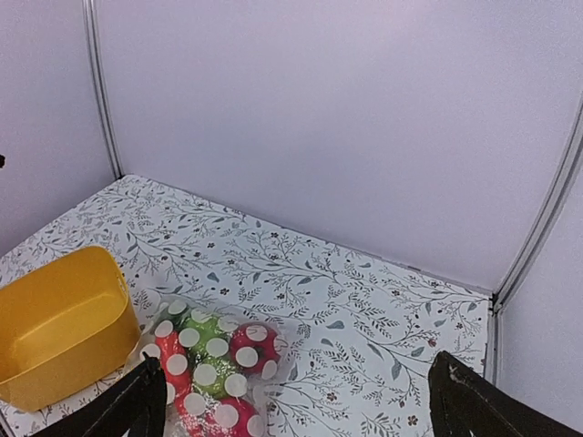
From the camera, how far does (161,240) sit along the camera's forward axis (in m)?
0.68

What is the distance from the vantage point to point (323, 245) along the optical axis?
0.68 metres

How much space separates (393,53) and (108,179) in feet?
3.18

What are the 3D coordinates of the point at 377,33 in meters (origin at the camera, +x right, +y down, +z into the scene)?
(0.139, -0.300, 0.434)

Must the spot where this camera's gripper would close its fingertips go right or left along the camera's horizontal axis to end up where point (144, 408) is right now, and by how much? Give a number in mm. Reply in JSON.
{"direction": "left", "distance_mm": 48}

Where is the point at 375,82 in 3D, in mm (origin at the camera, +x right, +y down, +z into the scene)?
(141, -228, 482)

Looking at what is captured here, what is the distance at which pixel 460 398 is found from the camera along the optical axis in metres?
0.07

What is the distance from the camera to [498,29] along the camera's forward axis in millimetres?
340

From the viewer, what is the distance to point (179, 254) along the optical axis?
0.64m

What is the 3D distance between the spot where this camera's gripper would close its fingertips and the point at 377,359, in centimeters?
42.0

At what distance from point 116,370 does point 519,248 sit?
29.97 inches

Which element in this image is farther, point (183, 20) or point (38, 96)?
point (38, 96)

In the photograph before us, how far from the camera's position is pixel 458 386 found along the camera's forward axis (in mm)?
72

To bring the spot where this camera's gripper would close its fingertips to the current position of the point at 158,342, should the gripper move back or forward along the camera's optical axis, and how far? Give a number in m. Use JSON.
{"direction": "forward", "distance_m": 0.274}

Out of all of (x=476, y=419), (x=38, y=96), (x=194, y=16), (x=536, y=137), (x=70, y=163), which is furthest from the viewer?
(x=70, y=163)

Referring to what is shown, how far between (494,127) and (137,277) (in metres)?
0.73

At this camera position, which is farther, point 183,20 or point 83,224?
point 83,224

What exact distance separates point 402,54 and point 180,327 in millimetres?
531

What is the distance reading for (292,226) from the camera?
740 mm

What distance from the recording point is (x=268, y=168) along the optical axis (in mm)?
684

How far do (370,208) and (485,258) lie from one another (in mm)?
265

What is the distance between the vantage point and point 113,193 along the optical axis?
0.85 metres

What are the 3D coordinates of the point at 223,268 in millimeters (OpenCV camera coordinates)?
(-141, 105, 618)

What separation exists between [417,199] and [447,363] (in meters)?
0.52

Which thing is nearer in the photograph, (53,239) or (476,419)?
(476,419)

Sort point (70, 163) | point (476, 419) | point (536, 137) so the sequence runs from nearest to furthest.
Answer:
1. point (476, 419)
2. point (536, 137)
3. point (70, 163)

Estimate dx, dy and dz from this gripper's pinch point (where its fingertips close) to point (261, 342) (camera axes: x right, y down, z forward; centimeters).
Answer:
(-4.2, 11.6, 29.6)
